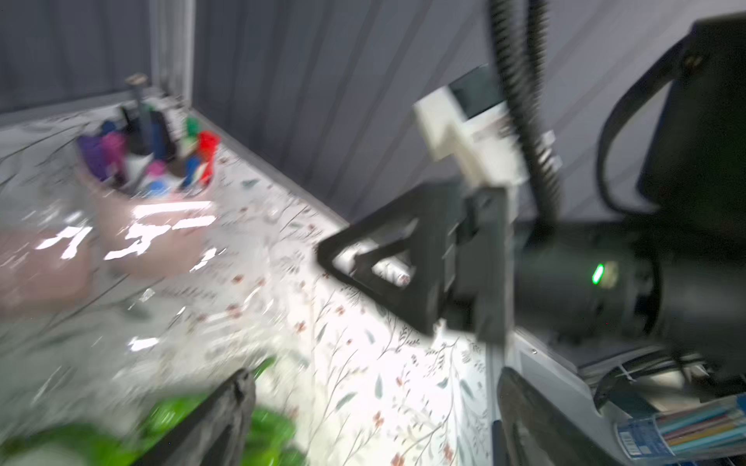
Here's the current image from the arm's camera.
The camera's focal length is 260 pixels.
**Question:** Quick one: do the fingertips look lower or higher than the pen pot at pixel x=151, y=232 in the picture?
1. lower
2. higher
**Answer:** 1.

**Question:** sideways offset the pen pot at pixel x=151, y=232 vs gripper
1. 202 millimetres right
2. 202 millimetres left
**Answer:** 2.

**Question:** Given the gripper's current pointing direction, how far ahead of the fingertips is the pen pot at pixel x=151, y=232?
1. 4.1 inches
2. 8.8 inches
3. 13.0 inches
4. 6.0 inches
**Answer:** 4.

